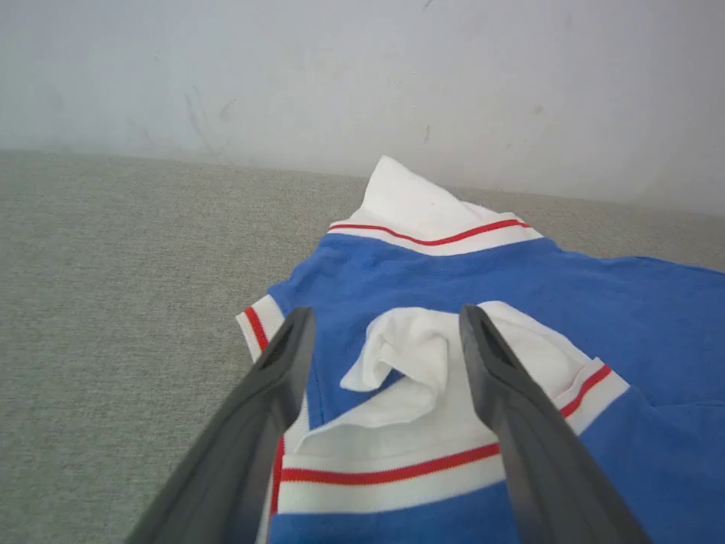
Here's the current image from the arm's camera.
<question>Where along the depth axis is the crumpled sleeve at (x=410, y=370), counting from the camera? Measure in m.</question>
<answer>It's 0.158 metres away.</answer>
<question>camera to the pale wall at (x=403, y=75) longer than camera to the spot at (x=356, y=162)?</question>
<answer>no</answer>
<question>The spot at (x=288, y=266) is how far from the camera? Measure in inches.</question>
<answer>Somewhere near 9.5 inches.</answer>
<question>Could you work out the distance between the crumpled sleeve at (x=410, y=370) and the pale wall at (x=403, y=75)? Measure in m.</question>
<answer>Straight line: 0.348 metres.</answer>
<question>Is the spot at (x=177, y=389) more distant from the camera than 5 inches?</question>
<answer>yes</answer>
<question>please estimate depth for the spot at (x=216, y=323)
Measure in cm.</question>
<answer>The spot at (x=216, y=323) sits about 20.5 centimetres away.</answer>
